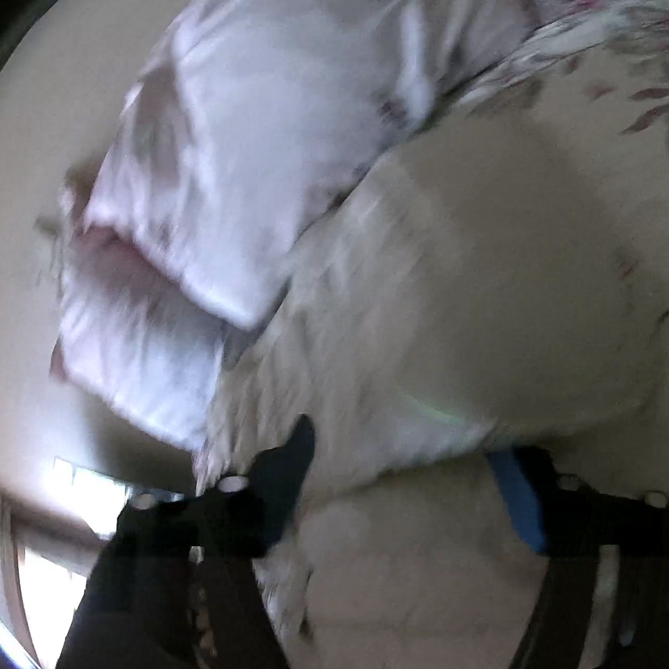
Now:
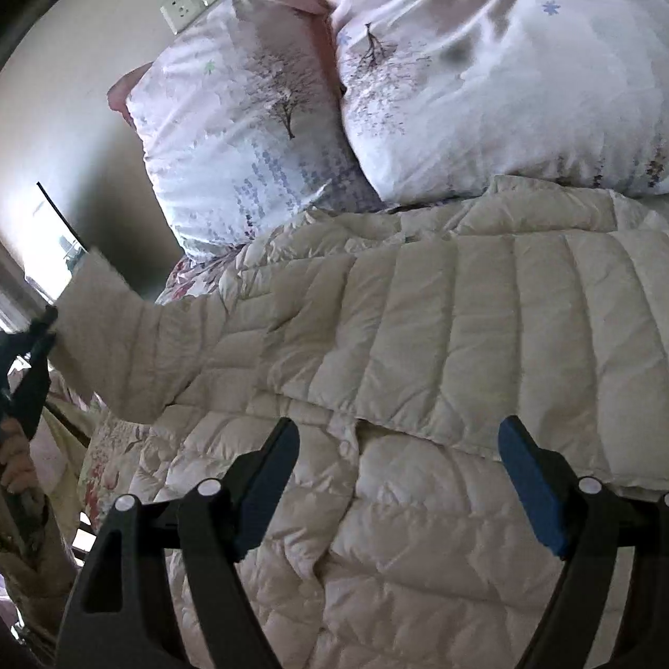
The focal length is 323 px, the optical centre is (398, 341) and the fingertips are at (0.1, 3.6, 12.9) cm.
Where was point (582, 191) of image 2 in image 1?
[357, 192]
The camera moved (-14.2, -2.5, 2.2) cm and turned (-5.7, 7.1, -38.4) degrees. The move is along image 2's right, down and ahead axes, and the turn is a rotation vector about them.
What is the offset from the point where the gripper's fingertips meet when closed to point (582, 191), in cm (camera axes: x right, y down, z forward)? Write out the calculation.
Match in image 1: (357, 192)
Lens distortion: too large to triangulate
Depth by eye ≈ 23.5 cm
Right of the camera ≈ 16.7 cm
Down from the camera ≈ -13.6 cm
From the fingertips = (right, down, depth) - fingertips = (16.7, -13.6, 23.5) - (0.1, 3.6, 12.9) = (16.6, -17.2, 10.6) cm
Would the fingertips close on that exact spot? no
